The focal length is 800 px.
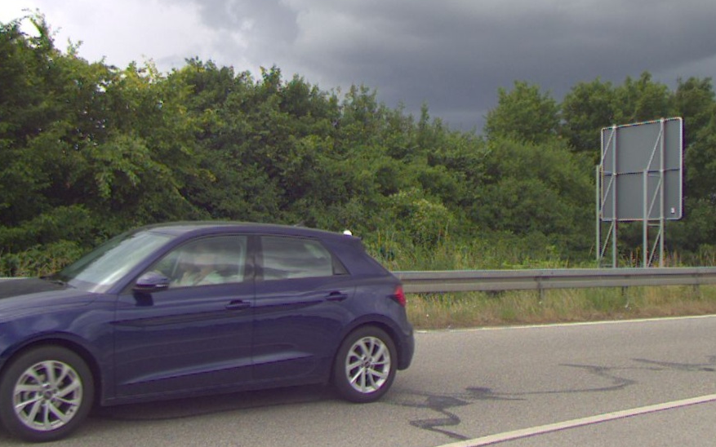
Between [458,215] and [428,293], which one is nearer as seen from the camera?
[428,293]

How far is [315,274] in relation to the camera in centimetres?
670

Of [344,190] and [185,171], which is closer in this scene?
[185,171]

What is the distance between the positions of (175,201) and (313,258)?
42.3 ft

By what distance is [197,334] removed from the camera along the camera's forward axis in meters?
5.68

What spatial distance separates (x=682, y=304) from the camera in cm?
1435

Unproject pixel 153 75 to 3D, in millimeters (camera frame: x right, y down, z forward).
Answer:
(-5054, -3510, 19447)

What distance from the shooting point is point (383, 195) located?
2361cm

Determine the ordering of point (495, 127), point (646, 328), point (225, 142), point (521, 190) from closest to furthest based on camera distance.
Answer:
point (646, 328)
point (225, 142)
point (521, 190)
point (495, 127)

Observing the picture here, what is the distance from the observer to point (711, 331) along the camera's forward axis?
1131 cm

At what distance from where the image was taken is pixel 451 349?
23.3 ft

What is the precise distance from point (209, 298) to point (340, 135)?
20.8 meters

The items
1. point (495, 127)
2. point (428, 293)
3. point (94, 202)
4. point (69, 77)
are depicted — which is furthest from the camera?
point (495, 127)

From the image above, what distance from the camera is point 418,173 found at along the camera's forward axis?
993 inches

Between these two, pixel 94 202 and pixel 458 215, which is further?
pixel 458 215

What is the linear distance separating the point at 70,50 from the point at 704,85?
26105 mm

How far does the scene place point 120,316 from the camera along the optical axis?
5.65 metres

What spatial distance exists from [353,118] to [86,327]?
23865 mm

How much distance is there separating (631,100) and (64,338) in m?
30.6

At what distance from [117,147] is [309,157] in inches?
347

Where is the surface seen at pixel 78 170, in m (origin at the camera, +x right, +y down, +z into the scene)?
(-6.42, -1.17, 18.01)

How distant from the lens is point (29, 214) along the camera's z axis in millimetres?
15031

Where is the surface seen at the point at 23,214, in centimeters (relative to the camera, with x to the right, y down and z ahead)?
(-679, -16, 1582)
